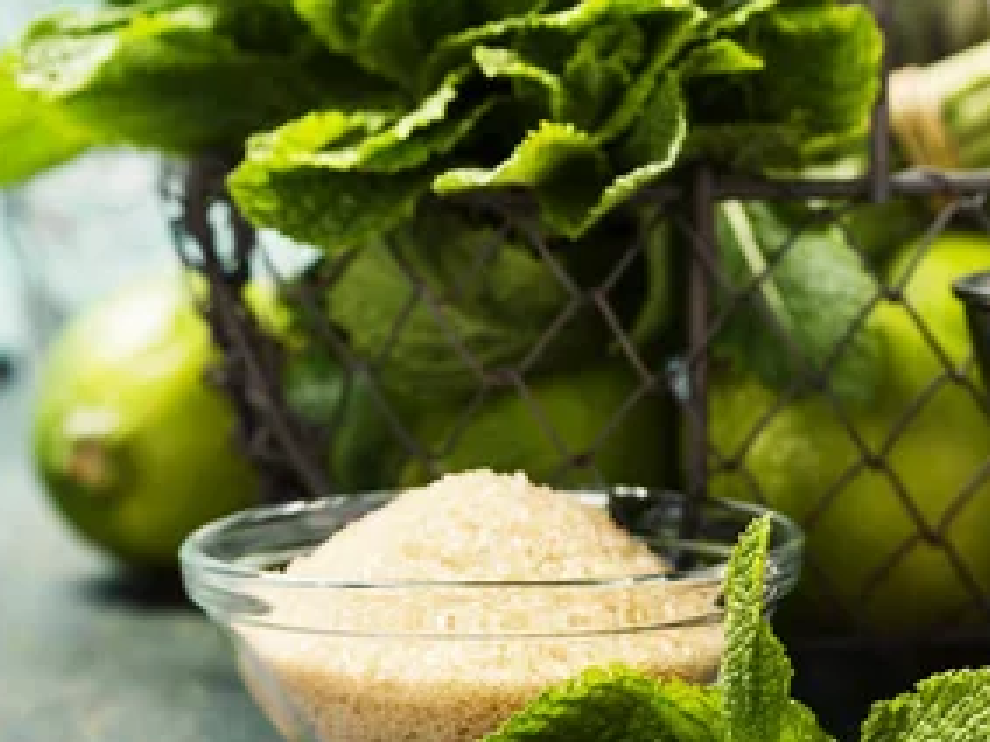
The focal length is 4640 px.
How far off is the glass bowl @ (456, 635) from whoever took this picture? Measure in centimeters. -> Around 65 centimeters
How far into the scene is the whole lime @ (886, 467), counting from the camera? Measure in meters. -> Around 0.72 meters
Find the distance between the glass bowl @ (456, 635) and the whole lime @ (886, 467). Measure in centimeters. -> Around 10 centimeters
